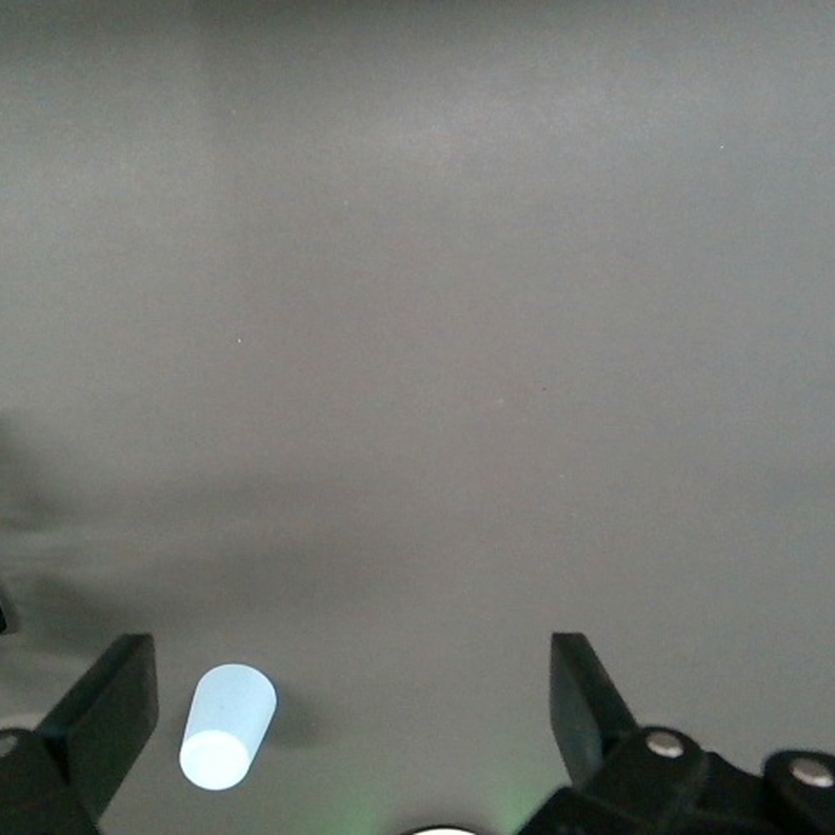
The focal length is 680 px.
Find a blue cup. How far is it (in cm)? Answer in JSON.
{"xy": [228, 726], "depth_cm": 55.4}
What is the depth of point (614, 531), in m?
0.597
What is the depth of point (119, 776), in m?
0.133
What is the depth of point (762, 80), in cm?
51.0
